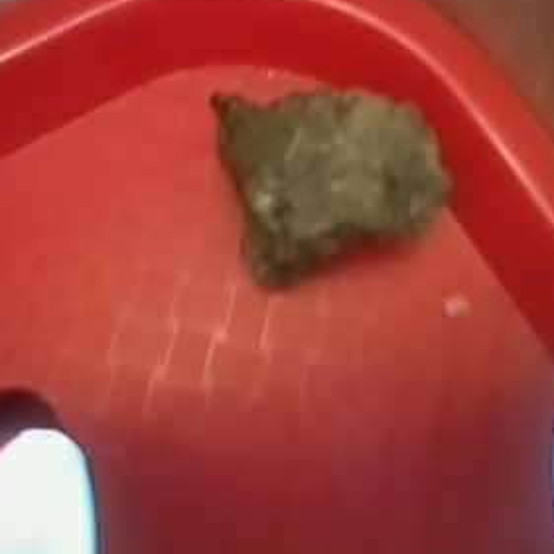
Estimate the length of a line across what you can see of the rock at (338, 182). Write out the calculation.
Physical size ≈ 2.5 cm
Opposite edges: (315, 90), (355, 245)
Size in pixels = √((355 − 315)² + (245 − 90)²) = 160 px
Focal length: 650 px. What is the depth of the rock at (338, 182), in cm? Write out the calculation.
Depth = focal length × physical size / size in pixels = 650 × 2.5 / 160 = 10.2 cm
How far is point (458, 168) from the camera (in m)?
0.119
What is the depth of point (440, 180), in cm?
10.2
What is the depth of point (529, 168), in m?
0.111
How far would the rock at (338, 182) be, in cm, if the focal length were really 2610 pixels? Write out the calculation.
Depth = focal length × physical size / size in pixels = 2610 × 2.5 / 160 = 40.8 cm
